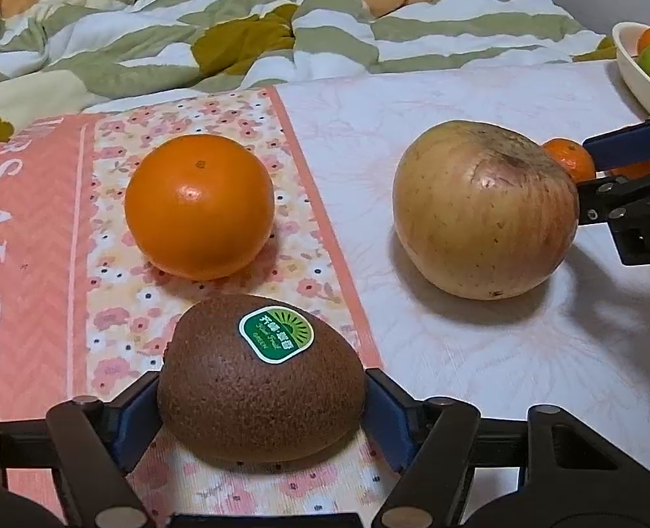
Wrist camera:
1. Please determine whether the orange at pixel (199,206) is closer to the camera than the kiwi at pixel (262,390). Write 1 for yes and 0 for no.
0
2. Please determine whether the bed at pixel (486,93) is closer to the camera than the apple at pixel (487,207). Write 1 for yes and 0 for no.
0
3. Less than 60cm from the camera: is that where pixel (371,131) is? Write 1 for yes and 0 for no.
1
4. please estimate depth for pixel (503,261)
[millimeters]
approximately 155mm
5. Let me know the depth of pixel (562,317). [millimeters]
approximately 191mm
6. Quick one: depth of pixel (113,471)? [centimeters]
approximately 7.2cm
